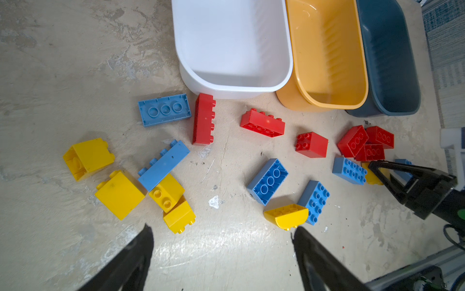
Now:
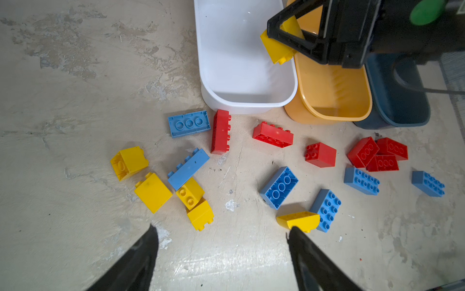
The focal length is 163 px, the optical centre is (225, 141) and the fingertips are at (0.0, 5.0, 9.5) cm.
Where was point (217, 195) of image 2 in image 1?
[200, 192]
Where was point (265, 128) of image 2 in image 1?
[255, 116]
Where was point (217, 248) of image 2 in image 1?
[200, 250]
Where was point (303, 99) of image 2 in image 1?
[297, 83]
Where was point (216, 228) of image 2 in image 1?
[198, 228]
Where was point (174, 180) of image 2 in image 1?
[147, 179]
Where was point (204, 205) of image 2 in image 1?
[183, 206]
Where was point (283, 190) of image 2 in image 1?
[272, 184]
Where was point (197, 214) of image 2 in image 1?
[175, 217]
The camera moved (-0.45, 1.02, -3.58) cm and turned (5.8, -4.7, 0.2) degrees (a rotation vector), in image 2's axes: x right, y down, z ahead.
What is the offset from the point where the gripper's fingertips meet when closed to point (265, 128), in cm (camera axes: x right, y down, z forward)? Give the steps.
Match in image 1: (255, 116)
Lens distortion: small
With the camera's turn undone = (255, 116) rotated by (-5.8, 4.7, -0.2) degrees = (269, 132)
Disparity in x = 269 - 265 = 4 px, too small to triangulate
Depth by eye ≈ 27.7 cm
Right of the camera = (x - centre x) × depth / focal length = (265 - 225) × 27.7 / 163 = 6.8 cm
Down from the camera = (y - centre y) × depth / focal length = (128 - 141) × 27.7 / 163 = -2.2 cm
From the fingertips = (right, down, depth) - fingertips = (6.8, -2.2, 27.7) - (0.0, 5.0, 9.5) = (6.8, -7.2, 18.2) cm
Between the fingers? no
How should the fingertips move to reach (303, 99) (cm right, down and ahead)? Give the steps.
Match in image 1: (297, 83)
Lens distortion: small
With the camera's turn undone = (297, 83) rotated by (-5.8, 4.7, -0.2) degrees = (311, 99)
Disparity in x = 311 - 303 = 8 px, too small to triangulate
Depth by eye ≈ 26.8 cm
Right of the camera ≈ 12.8 cm
Down from the camera ≈ -6.5 cm
From the fingertips = (right, down, depth) - fingertips = (12.8, -6.5, 26.8) - (0.0, 5.0, 9.5) = (12.8, -11.5, 17.3) cm
Between the fingers? no
